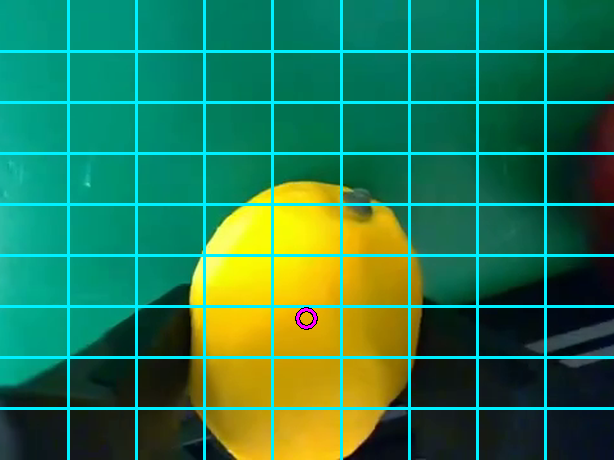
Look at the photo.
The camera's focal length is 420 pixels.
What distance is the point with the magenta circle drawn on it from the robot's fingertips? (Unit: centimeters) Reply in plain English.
From the end effector fingertips to the point with the magenta circle drawn on it it is 3.0 centimetres.

